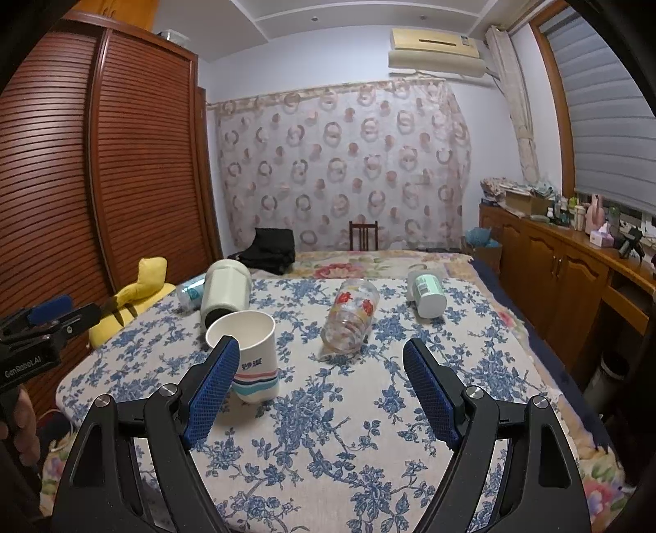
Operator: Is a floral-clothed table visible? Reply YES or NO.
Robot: YES
